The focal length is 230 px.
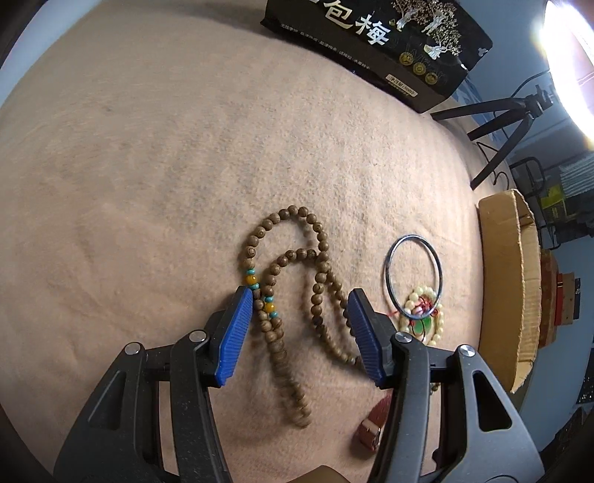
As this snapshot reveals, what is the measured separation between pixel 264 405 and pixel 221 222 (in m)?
0.112

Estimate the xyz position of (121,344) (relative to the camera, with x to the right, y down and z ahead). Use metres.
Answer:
(-0.097, 0.060, 0.087)

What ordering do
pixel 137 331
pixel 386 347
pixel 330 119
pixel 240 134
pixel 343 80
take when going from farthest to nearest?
pixel 343 80 → pixel 330 119 → pixel 240 134 → pixel 137 331 → pixel 386 347

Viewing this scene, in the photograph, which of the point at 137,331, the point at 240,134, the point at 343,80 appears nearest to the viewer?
the point at 137,331

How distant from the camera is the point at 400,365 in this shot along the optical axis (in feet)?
0.207

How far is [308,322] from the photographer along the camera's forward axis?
0.129 m

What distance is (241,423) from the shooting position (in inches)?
3.90

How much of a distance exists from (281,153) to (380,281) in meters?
0.113

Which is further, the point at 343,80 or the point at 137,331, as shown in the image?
the point at 343,80

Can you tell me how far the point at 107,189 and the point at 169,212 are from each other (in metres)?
0.047

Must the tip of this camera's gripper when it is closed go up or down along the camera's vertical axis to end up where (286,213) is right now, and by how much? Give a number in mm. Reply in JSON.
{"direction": "up", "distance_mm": 48}

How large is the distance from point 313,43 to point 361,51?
53mm

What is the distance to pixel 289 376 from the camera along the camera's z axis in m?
0.116

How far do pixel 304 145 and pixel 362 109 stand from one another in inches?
3.50

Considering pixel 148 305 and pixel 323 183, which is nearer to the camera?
pixel 148 305

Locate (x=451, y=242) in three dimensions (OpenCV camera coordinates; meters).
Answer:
(0.161, 0.008, 0.201)

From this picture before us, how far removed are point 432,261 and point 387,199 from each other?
73mm

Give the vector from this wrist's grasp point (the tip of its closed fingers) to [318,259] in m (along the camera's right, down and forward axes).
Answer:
(0.013, -0.019, 0.008)

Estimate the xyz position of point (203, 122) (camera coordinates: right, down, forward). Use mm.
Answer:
(-63, -75, 131)

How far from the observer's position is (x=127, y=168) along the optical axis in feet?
0.351

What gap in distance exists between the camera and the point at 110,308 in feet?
0.292

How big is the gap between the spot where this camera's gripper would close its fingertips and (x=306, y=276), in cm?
1.2

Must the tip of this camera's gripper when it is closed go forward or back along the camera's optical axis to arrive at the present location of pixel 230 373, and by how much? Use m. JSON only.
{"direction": "back", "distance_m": 0.057}

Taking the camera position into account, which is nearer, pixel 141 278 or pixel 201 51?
pixel 141 278

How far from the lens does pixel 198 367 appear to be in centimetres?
6.3

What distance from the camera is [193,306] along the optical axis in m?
0.108

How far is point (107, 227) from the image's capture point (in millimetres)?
97
